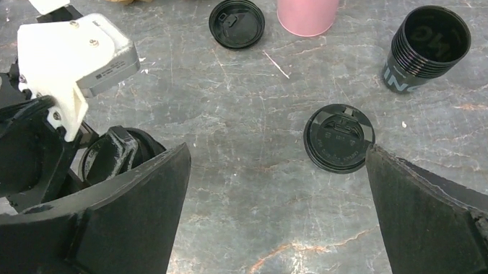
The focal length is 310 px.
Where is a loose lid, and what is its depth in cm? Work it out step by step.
Pixel: (237, 22)
Opposite edges: (208, 23), (265, 23)
Apparent size = 265 - 208 = 57 px
Real size ≈ 9.5 cm
Distance from the camera = focal length × real size / apparent size = 310 × 9.5 / 57 = 51.7 cm
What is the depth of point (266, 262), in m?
0.43
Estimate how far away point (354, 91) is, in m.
0.52
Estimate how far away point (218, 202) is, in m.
0.46
